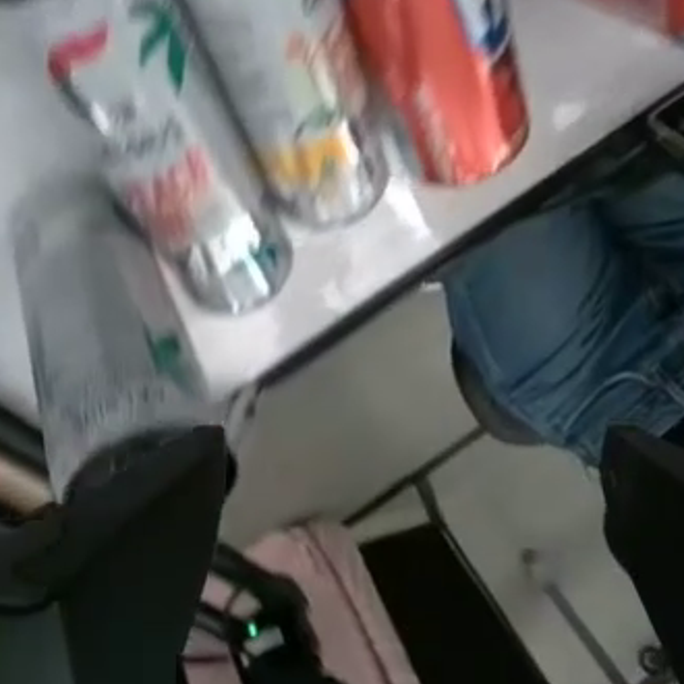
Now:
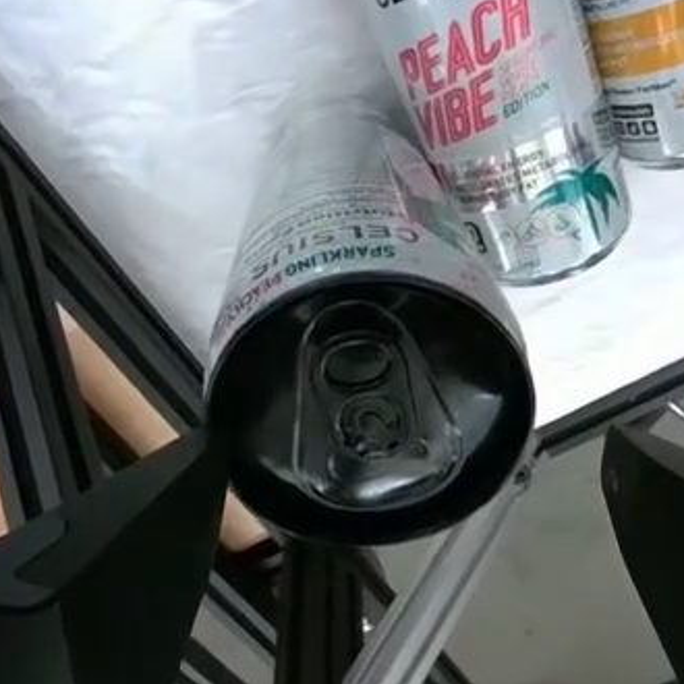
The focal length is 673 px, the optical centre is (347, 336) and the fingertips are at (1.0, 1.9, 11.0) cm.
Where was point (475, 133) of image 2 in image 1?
[180, 233]
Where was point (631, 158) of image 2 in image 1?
[289, 220]
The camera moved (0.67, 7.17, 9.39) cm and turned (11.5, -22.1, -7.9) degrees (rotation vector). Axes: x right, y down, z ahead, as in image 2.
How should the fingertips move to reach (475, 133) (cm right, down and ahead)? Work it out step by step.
Same point in image 1: (180, 233)
Lens distortion: small
Without the rotation = (180, 233) rotated by (-11.5, 22.1, 7.9) degrees = (450, 367)
Parallax in y = 367 - 133 = 234 px
Pixels from centre = 367 - 336 = 31 px
Depth = (focal length * move down - pixels from centre * move ahead) / parallax = (673 * 7.17 - 31 * 9.39) / 234 = (4825.41 - 291.09) / 234 = 4534.32 / 234 = 19.4 cm
Right of the camera = (x - centre x) * depth / focal length = (475 - 347) * 19.4 / 673 = 3.7 cm
Down from the camera = (y - centre y) * depth / focal length = (133 - 336) * 19.4 / 673 = -5.9 cm
Offset = (right, down, depth) - fingertips = (3.7, -5.9, 19.4) - (1.0, 1.9, 11.0) = (2.7, -7.8, 8.4) cm
Between the fingers? no
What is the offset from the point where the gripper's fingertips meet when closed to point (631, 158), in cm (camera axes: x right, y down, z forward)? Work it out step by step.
Same point in image 1: (289, 220)
Lens distortion: small
Without the rotation = (289, 220) rotated by (-11.5, 22.1, 7.9) degrees = (562, 367)
Parallax in y = 367 - 158 = 209 px
Pixels from centre = 367 - 336 = 31 px
Depth = (focal length * move down - pixels from centre * move ahead) / parallax = (673 * 7.17 - 31 * 9.39) / 209 = (4825.41 - 291.09) / 209 = 4534.32 / 209 = 21.7 cm
Right of the camera = (x - centre x) * depth / focal length = (631 - 347) * 21.7 / 673 = 9.2 cm
Down from the camera = (y - centre y) * depth / focal length = (158 - 336) * 21.7 / 673 = -5.7 cm
Offset = (right, down, depth) - fingertips = (9.2, -5.7, 21.7) - (1.0, 1.9, 11.0) = (8.2, -7.6, 10.7) cm
Between the fingers? no
